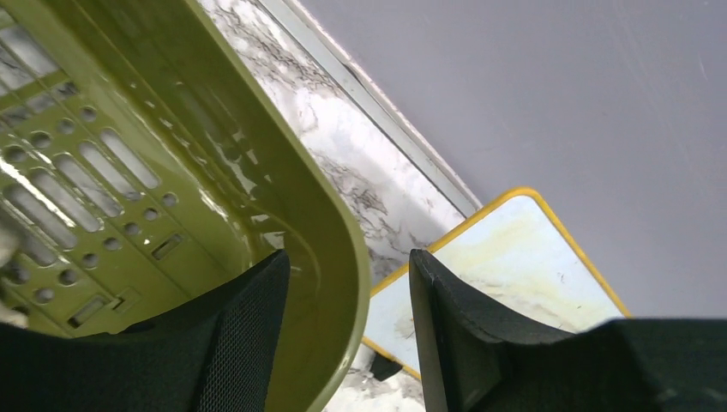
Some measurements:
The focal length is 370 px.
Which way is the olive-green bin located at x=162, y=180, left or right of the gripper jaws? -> Left.
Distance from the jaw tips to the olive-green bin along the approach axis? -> 11.6cm.
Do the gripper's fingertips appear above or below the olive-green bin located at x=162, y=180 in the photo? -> Below.
